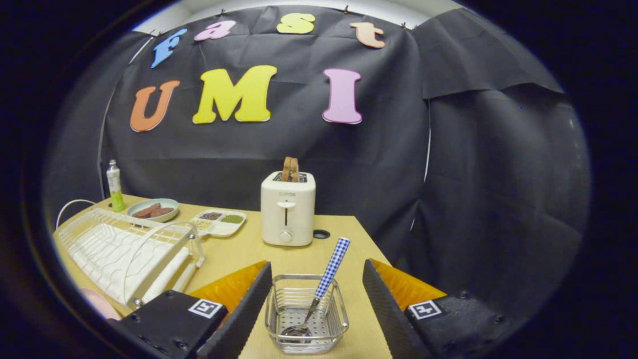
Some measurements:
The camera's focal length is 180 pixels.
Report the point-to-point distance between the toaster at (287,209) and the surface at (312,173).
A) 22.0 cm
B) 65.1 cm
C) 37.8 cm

C

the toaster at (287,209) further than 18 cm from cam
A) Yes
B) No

A

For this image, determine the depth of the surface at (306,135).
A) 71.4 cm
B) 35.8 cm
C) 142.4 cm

A

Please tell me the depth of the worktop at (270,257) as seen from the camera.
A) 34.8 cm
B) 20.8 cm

A

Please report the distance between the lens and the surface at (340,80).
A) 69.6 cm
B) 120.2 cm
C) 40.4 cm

A

